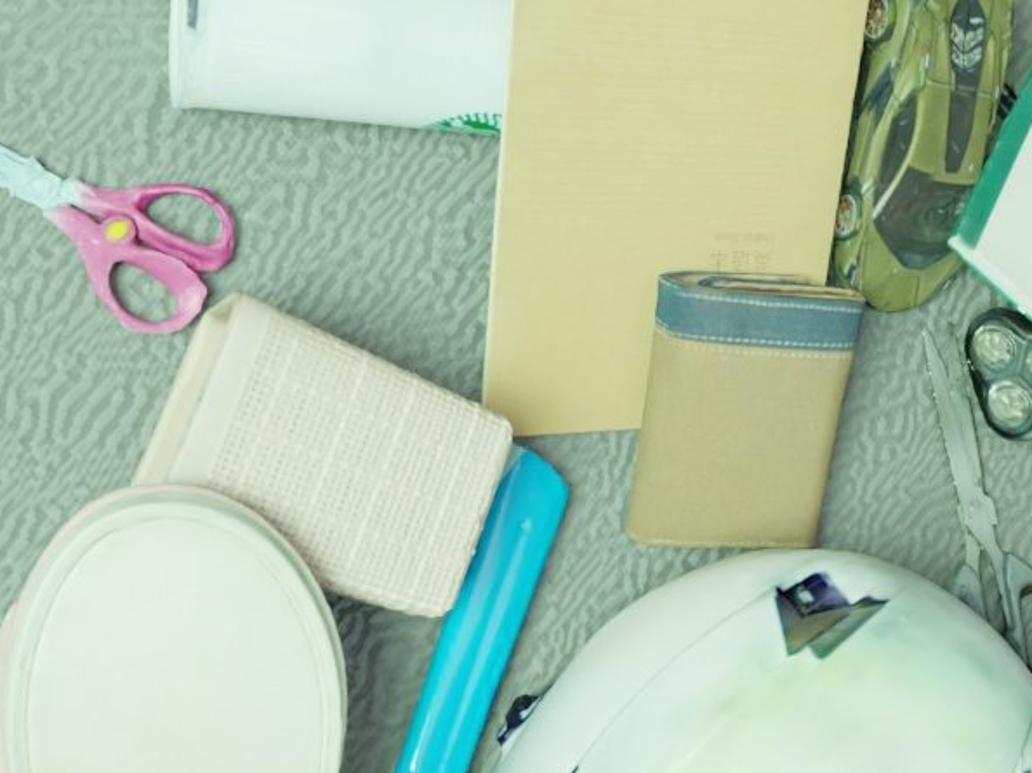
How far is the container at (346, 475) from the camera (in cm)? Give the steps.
Edge pixels: (170, 388), (480, 537)
Physical size ~ 12.6 cm
Size in the image = sqrt((480 - 170)**2 + (537 - 388)**2) = 344 px
Focal length ~ 1590 px
Distance from the camera = focal length * physical size / size in the image = 1590 * 12.6 / 344 = 58.2 cm
